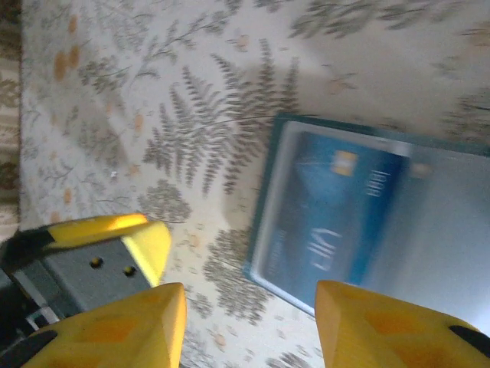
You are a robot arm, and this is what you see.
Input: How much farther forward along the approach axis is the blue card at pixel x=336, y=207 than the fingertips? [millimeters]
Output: The blue card at pixel x=336, y=207 is 57 millimeters ahead.
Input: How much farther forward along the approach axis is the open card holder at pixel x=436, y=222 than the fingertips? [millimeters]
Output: The open card holder at pixel x=436, y=222 is 33 millimeters ahead.
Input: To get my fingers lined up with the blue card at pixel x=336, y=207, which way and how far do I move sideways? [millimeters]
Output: Close to 43 millimeters to the right.
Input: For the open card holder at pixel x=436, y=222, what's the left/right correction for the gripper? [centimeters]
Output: It's 7.7 centimeters to the right.
